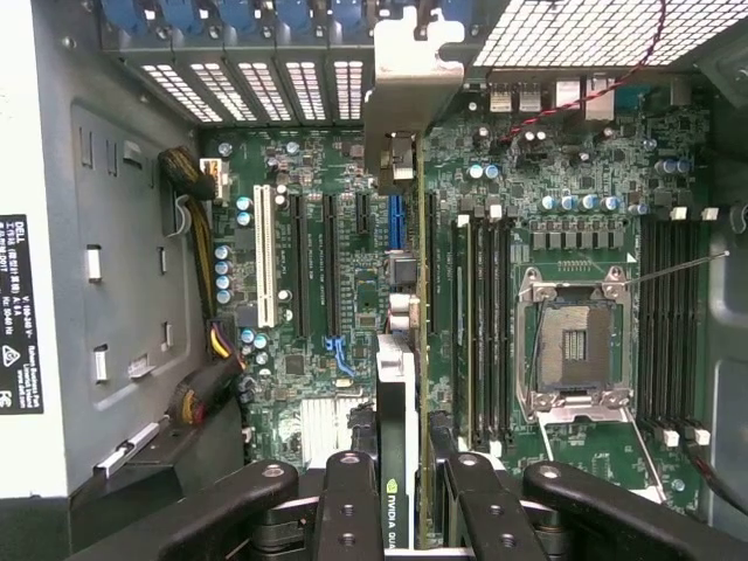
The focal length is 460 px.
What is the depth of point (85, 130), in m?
0.167
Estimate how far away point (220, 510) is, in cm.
8.5
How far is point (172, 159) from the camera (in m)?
0.218
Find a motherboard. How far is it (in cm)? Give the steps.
Position in the image: (546, 219)
Opposite edges: (219, 305), (704, 299)
Size in pixels = sqrt((704 - 219)^2 + (305 - 299)^2) = 485 px
Physical size: about 31.6 cm
Depth = focal length * physical size / size in pixels = 460 * 31.6 / 485 = 30.0 cm
